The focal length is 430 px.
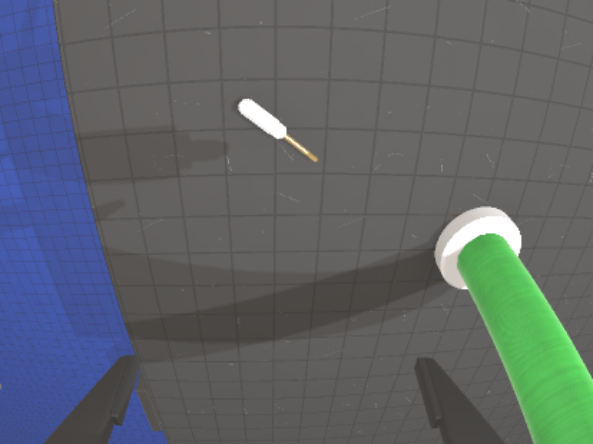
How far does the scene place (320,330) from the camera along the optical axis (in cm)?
46.2

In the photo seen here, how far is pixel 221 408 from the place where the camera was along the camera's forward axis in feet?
1.763

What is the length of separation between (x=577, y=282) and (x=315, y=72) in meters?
0.414

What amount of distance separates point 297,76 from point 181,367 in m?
0.359

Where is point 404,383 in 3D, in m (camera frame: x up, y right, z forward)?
(-0.212, 0.147, 0.534)

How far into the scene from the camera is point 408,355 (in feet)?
1.644

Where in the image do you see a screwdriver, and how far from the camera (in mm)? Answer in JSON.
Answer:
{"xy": [270, 123], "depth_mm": 318}

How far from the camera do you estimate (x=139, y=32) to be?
0.919 feet

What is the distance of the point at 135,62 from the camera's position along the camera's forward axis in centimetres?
29.2

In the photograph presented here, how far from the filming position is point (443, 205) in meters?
0.384

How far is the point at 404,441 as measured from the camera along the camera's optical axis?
633 mm

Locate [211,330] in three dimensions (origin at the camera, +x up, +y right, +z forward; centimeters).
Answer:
(-11.7, -9.2, 45.0)

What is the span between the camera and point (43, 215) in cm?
138.5
